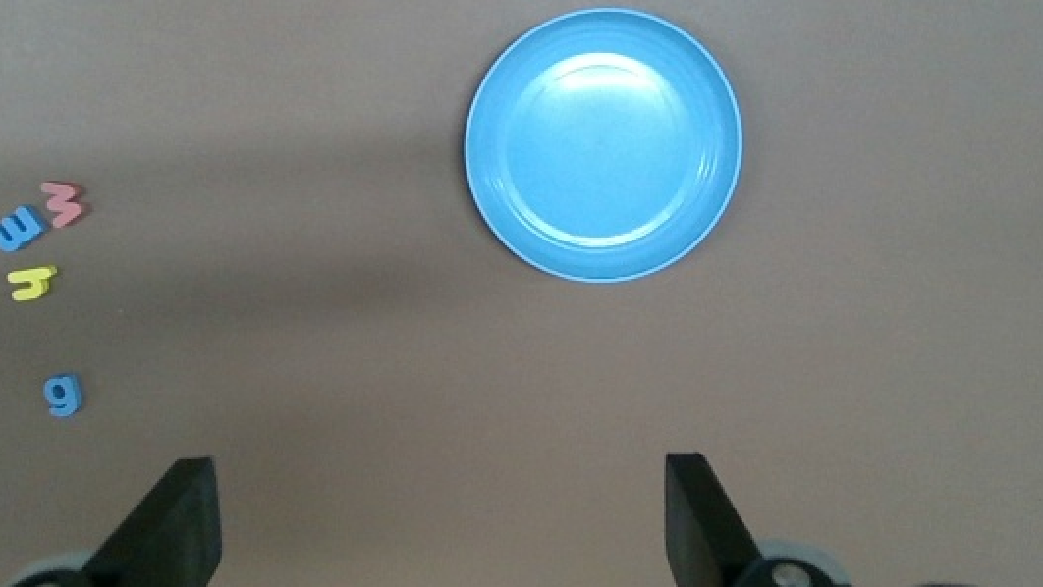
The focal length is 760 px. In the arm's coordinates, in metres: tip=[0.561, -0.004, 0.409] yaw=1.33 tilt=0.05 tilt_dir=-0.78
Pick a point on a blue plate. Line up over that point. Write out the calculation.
Blue plate: at (603, 144)
Going straight down, the gripper lands at: (487, 184)
Offset right in the picture ≈ 0.085 m
Offset up in the picture ≈ 0.026 m
Picture right, in the arm's axes = (cos(yaw), sin(yaw)) = (cos(1.33), sin(1.33)) = (0.238, 0.971)
Picture up, in the arm's axes = (-sin(yaw), cos(yaw)) = (-0.971, 0.238)
Move = offset right * picture right + offset up * picture up = 0.085 * (0.238, 0.971) + 0.026 * (-0.971, 0.238) = (-0.005, 0.089) m
New position = tip + move = (0.561, -0.004) + (-0.005, 0.089) = (0.556, 0.085) m
Length of the move = sqrt((-0.005)^2 + 0.089^2) = 0.089 m
Lined up before the move (within 0.02 m)? 0.089 >= 0.02, so no
